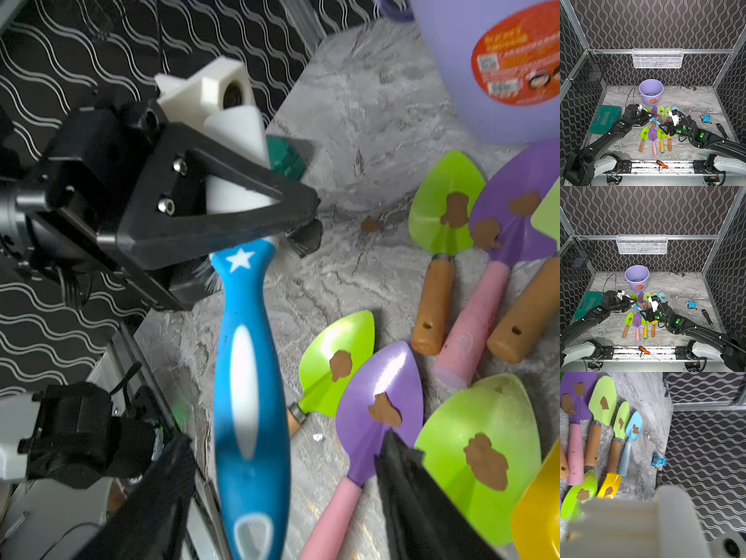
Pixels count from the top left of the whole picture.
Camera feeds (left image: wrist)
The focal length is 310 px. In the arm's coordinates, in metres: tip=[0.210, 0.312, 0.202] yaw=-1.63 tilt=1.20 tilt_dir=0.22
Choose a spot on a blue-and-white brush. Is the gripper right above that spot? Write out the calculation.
Blue-and-white brush: pixel (247, 369)
Going straight down, the gripper lands at: (302, 455)
Offset right in the picture ≈ -0.009 m
Offset up in the picture ≈ 0.021 m
Picture right, in the arm's axes = (cos(yaw), sin(yaw)) = (cos(-1.63), sin(-1.63)) = (-0.059, -0.998)
Picture up, in the arm's axes = (-sin(yaw), cos(yaw)) = (0.998, -0.059)
Move = offset right * picture right + offset up * picture up = -0.009 * (-0.059, -0.998) + 0.021 * (0.998, -0.059) = (0.021, 0.008) m
Target = tip + move = (0.210, 0.312) + (0.021, 0.008) = (0.231, 0.320) m
Length of the move = sqrt(0.021^2 + 0.008^2) = 0.022 m
Lined up (within 0.02 m)? 0.022 >= 0.02, so no
